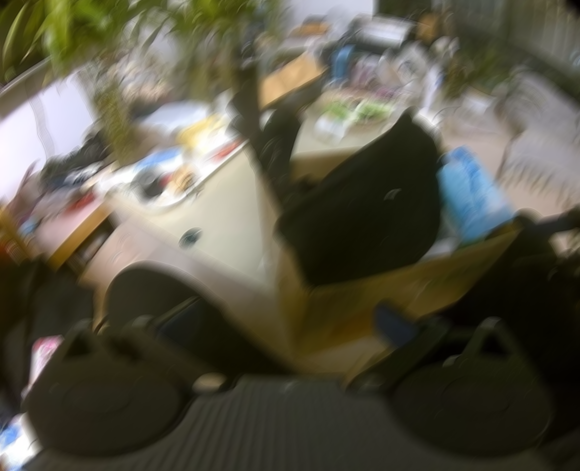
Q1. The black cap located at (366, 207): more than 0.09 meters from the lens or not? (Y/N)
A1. Y

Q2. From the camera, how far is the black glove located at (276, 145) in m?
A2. 0.191 meters

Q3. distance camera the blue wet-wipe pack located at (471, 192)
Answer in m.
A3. 0.258 meters

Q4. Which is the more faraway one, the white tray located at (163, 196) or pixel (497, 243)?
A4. the white tray located at (163, 196)

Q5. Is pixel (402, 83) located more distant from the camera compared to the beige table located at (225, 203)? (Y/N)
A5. Y

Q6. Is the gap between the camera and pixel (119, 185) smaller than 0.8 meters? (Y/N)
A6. Y

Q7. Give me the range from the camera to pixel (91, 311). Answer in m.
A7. 0.392 meters

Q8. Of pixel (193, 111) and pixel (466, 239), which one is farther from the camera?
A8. pixel (193, 111)

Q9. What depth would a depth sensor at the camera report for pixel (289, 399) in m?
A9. 0.055 meters

